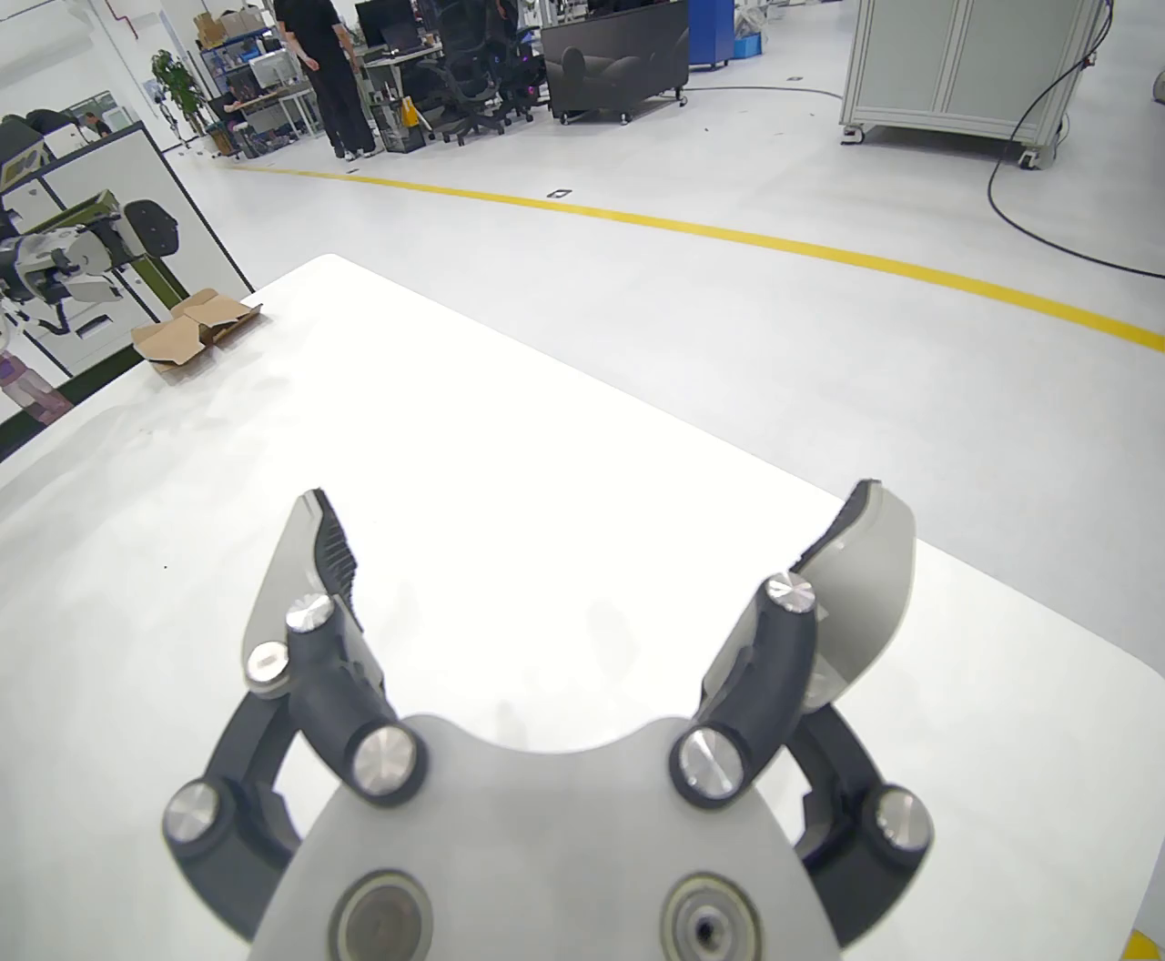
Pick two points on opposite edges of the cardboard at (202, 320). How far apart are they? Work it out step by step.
Real span: about 13.9 cm
Opposite edges: (142, 355), (236, 301)
Span in pixels = sqrt((236 - 142)^2 + (355 - 301)^2) = 108 px
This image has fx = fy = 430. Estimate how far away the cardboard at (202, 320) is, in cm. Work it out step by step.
Distance from the camera = focal length * real span / span in pixels = 430 * 13.9 / 108 = 55.3 cm
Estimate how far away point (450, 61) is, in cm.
307.4
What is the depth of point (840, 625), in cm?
7.8
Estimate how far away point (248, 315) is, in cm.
58.3
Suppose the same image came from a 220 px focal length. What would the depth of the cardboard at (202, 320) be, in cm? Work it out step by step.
Distance from the camera = focal length * real span / span in pixels = 220 * 13.9 / 108 = 28.3 cm
